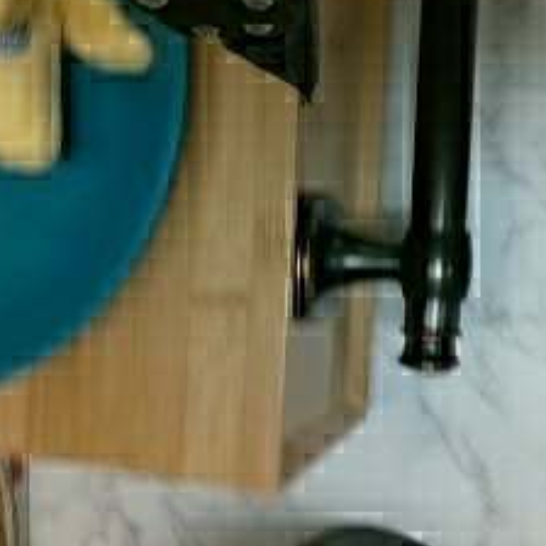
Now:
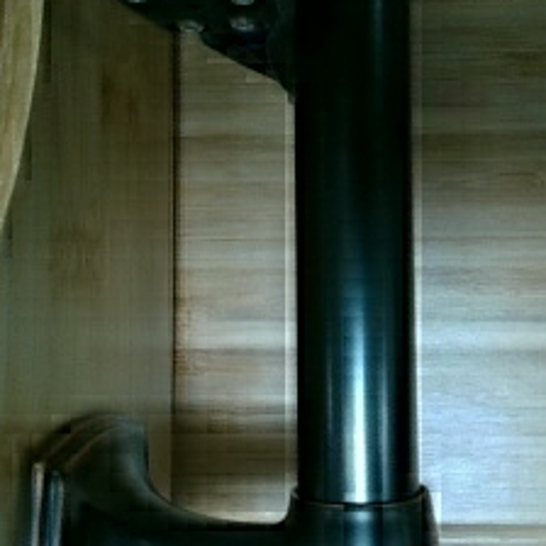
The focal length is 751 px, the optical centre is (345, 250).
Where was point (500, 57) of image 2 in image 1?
out of view
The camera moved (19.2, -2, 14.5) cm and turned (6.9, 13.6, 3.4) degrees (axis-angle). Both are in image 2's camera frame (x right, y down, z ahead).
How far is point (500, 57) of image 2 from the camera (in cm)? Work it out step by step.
Match in image 1: out of view, so can't triangulate
Estimated depth ≈ 20.4 cm
